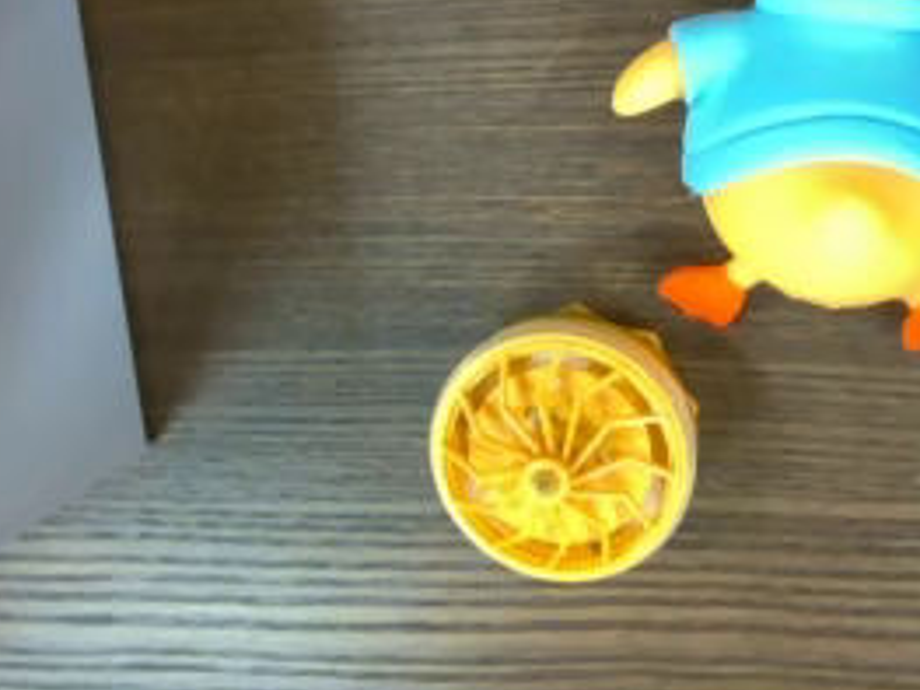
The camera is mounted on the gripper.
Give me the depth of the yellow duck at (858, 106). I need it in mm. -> 174
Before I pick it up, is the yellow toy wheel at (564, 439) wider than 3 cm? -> Yes
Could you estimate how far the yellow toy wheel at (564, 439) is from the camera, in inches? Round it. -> 9
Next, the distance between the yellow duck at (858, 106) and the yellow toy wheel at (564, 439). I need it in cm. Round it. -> 8
